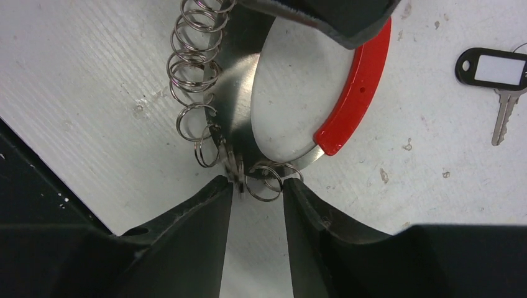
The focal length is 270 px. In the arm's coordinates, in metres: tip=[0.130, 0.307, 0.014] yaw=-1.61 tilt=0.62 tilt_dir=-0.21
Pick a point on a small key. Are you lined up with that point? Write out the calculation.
Small key: at (509, 96)
Spot straight below the gripper: (254, 175)
Offset right in the image ≈ 0.162 m
Offset up in the image ≈ 0.045 m
Image right, in the arm's axes = (cos(yaw), sin(yaw)) = (cos(-1.61), sin(-1.61)) = (-0.039, -0.999)
Image up, in the arm's axes = (-sin(yaw), cos(yaw)) = (0.999, -0.039)
Move = offset right · image right + offset up · image up = 0.162 · (-0.039, -0.999) + 0.045 · (0.999, -0.039) = (0.039, -0.164) m
Goal = tip + move = (0.130, 0.307) + (0.039, -0.164) = (0.169, 0.143) m
Distance to move = √(0.039² + (-0.164)²) = 0.169 m
Lined up (within 0.02 m)? 0.169 ≥ 0.02, so no
